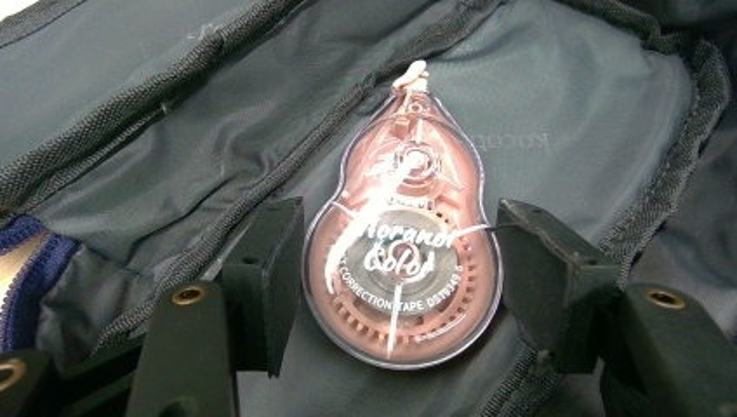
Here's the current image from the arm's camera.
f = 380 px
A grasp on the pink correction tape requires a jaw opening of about 4.4 centimetres.
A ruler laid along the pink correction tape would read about 6.5 centimetres.
